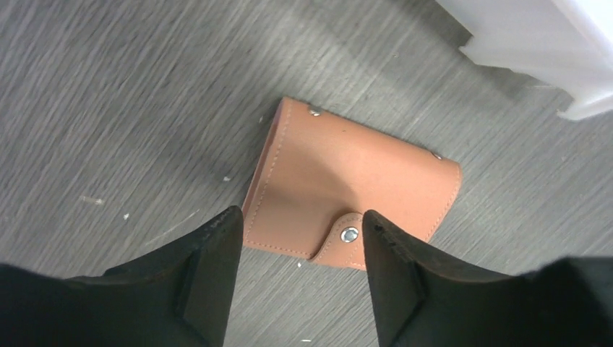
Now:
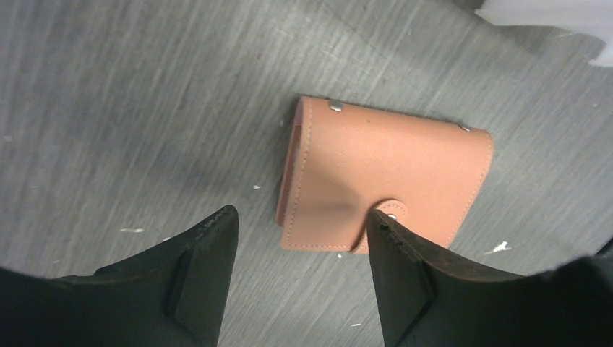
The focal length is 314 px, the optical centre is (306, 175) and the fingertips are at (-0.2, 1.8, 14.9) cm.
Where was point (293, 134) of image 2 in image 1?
[270, 132]
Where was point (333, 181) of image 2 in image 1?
[301, 184]
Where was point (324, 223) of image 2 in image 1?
[287, 226]
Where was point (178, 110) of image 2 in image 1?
[161, 88]
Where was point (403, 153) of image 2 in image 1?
[373, 168]
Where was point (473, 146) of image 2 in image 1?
[442, 174]
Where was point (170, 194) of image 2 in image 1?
[139, 170]
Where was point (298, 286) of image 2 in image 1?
[253, 289]
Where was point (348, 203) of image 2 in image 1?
[313, 209]
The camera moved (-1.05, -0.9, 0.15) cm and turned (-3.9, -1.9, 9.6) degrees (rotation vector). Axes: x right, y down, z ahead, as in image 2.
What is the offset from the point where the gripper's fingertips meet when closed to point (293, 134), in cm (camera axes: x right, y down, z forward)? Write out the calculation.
Same point in image 1: (270, 132)
Lens distortion: small
Corrected for the turn = (270, 132) rotated by (3.9, 1.9, -9.6) degrees = (272, 116)
Shift in x = 272 - 293 = -21 px
Pixels from centre = 272 - 306 = -34 px
Depth = (focal length * move right - pixels from centre * move ahead) / shift = (314 * (-1.05) - (-34) * 0.15) / (-21) = (-329.7 - (-5.1)) / (-21) = -324.6 / (-21) = 15.5 cm
Right of the camera = (x - centre x) * depth / focal length = (293 - 306) * 15.5 / 314 = -0.6 cm
Down from the camera = (y - centre y) * depth / focal length = (134 - 175) * 15.5 / 314 = -2.0 cm
From the fingertips = (right, down, depth) - fingertips = (-0.6, -2.0, 15.5) - (-0.2, 1.8, 14.9) = (-0.4, -3.8, 0.6) cm
Would closing now pinch that exact spot? no
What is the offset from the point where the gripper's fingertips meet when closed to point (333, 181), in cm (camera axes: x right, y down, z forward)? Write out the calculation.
Same point in image 1: (301, 184)
Lens distortion: small
Corrected for the turn = (301, 184) rotated by (3.9, 1.9, -9.6) degrees = (311, 163)
Shift in x = 311 - 333 = -22 px
Pixels from centre = 311 - 306 = 5 px
Depth = (focal length * move right - pixels from centre * move ahead) / shift = (314 * (-1.05) - 5 * 0.15) / (-22) = (-329.7 - 0.75) / (-22) = -330.45 / (-22) = 15.0 cm
Right of the camera = (x - centre x) * depth / focal length = (333 - 306) * 15.0 / 314 = 1.3 cm
Down from the camera = (y - centre y) * depth / focal length = (181 - 175) * 15.0 / 314 = 0.3 cm
From the fingertips = (right, down, depth) - fingertips = (1.3, 0.3, 15.0) - (-0.2, 1.8, 14.9) = (1.5, -1.5, 0.1) cm
Would closing now pinch that exact spot? maybe
